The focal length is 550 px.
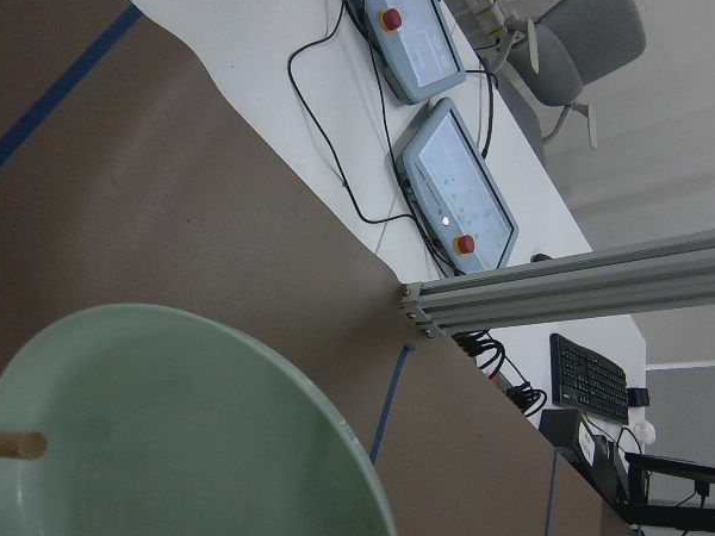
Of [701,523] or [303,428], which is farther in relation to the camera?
[701,523]

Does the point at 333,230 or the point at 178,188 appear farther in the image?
the point at 333,230

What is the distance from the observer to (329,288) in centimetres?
52.9

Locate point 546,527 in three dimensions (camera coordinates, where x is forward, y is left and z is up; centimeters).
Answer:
(78.4, -26.8, -36.8)

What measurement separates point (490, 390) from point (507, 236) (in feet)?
1.24

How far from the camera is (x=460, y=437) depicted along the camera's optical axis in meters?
0.66

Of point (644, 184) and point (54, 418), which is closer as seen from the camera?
point (54, 418)

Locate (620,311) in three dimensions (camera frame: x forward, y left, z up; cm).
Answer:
(49.7, -23.4, -3.9)

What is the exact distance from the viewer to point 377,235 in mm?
776

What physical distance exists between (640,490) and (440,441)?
957 mm

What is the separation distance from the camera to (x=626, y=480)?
1306mm

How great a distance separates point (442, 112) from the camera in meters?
0.91

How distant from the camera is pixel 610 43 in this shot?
198.4cm

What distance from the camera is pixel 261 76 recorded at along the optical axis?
2.157 ft

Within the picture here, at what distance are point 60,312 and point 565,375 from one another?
1.03m

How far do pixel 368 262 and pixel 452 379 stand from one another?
192 millimetres

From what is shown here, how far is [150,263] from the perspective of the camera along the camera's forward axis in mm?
393

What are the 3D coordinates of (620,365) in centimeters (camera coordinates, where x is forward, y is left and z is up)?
(147.4, -69.6, -25.8)

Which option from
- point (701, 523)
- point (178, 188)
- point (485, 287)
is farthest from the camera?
point (701, 523)

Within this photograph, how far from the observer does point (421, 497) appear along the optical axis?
58.2 cm

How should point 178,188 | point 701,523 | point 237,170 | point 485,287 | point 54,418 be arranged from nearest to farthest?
point 54,418 → point 178,188 → point 237,170 → point 485,287 → point 701,523

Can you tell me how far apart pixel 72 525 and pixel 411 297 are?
41.6cm

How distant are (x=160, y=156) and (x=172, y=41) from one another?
0.10 metres
